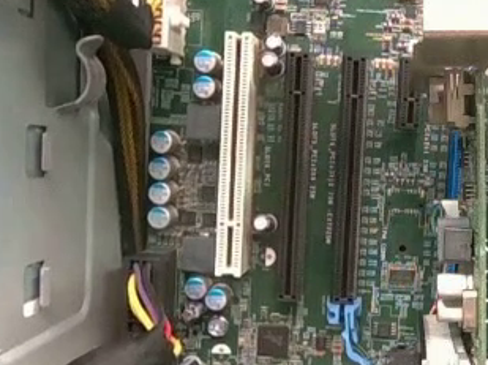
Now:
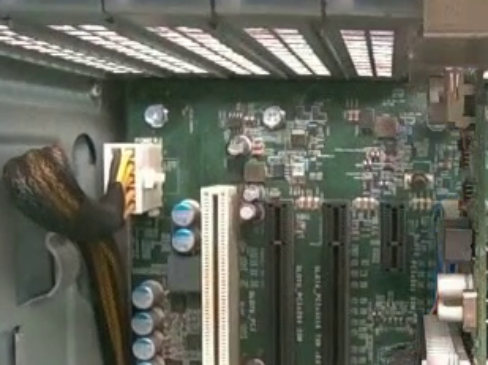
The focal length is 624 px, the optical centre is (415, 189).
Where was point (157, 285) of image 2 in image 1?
[174, 134]
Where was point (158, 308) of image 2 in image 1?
[175, 157]
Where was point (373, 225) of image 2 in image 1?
[390, 85]
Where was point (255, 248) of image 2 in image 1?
[273, 103]
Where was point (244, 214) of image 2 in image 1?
[265, 61]
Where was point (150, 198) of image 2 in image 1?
[175, 39]
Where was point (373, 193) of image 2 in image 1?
[391, 54]
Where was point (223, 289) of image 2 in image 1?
[242, 133]
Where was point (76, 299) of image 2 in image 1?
[97, 128]
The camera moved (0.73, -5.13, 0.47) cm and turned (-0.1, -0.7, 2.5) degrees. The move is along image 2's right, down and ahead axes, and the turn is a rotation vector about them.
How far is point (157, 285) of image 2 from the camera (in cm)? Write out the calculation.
Same point in image 1: (174, 134)
Lens distortion: small
Corrected for the turn = (174, 134) rotated by (0.1, 0.7, -2.5) degrees = (181, 144)
Disparity in y = 144 - 285 = -141 px
Pixels from centre = 144 - 189 = -45 px
Depth = (focal length * move down - pixels from centre * move ahead) / disparity = (624 * (-5.13) - (-45) * 0.47) / (-141) = (-3201.12 - (-21.15)) / (-141) = -3179.97 / (-141) = 22.6 cm
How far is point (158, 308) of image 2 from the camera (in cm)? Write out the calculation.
Same point in image 1: (175, 157)
Lens distortion: small
Corrected for the turn = (175, 157) rotated by (0.1, 0.7, -2.5) degrees = (183, 166)
Disparity in y = 166 - 308 = -142 px
Pixels from centre = 166 - 189 = -23 px
Depth = (focal length * move down - pixels from centre * move ahead) / disparity = (624 * (-5.13) - (-23) * 0.47) / (-142) = (-3201.12 - (-10.81)) / (-142) = -3190.31 / (-142) = 22.5 cm
